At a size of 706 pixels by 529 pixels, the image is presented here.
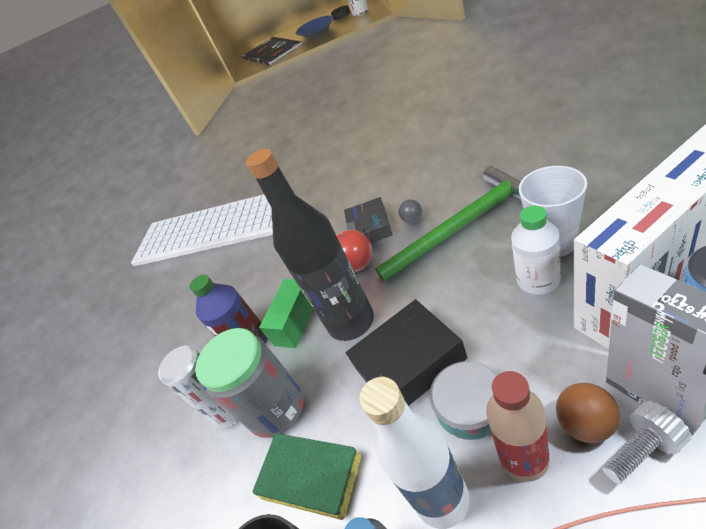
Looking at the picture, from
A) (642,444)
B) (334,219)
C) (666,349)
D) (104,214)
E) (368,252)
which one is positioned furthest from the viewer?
(104,214)

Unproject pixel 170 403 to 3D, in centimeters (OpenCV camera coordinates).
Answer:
(-27.8, 21.2, 70.8)

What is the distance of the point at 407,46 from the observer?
1.321 metres

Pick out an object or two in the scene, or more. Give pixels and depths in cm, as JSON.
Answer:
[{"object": "bottle", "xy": [416, 456], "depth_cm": 36.9}, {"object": "cup", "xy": [556, 192], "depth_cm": 64.7}, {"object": "jar", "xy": [250, 383], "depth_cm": 53.0}]

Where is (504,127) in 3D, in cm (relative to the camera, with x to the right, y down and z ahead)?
(29.5, -26.8, 90.5)

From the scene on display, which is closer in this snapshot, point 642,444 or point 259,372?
point 642,444

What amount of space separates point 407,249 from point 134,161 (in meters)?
1.052

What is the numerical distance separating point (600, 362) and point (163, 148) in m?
1.306

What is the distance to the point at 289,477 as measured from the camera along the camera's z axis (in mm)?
538

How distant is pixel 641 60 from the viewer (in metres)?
0.906

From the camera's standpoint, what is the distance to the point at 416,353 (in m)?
0.574

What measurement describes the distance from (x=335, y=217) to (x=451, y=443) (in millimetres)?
487

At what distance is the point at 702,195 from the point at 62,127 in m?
2.184

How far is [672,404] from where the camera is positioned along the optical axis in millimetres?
447

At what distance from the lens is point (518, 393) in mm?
384

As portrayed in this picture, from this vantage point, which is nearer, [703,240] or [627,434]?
[627,434]

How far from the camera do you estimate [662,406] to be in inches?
18.22

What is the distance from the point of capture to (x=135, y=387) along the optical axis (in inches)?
29.78
